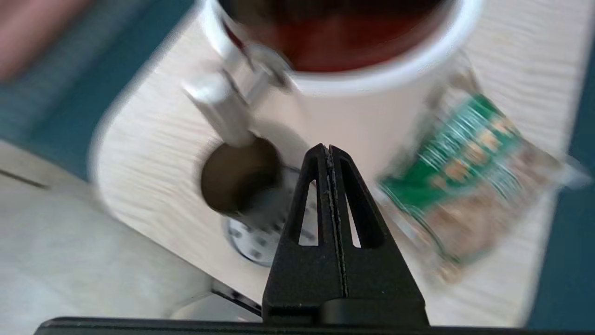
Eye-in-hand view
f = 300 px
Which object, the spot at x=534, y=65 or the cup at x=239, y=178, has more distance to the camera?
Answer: spot at x=534, y=65
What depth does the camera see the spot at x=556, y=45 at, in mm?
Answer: 419
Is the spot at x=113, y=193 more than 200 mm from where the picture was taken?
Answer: Yep.
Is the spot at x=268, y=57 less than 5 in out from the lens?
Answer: Nope.
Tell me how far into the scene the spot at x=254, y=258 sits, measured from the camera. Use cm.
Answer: 33.7
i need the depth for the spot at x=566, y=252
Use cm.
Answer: 33.5
